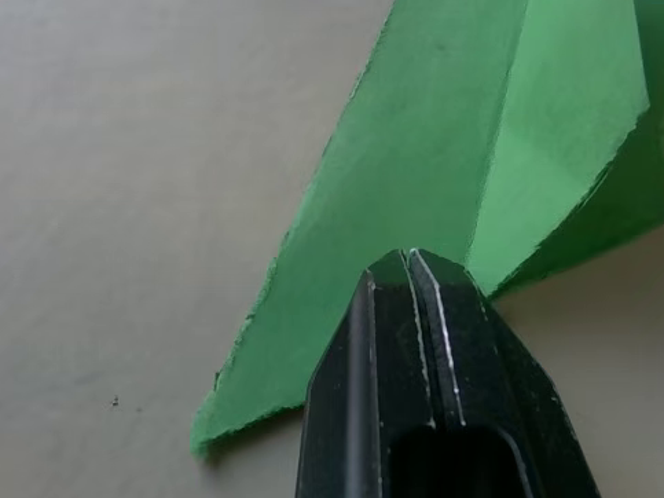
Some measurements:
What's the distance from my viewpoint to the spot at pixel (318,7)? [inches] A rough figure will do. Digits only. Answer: 6
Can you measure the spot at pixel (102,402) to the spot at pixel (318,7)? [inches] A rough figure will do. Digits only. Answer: 4
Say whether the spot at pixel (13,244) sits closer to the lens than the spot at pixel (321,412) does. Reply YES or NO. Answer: NO
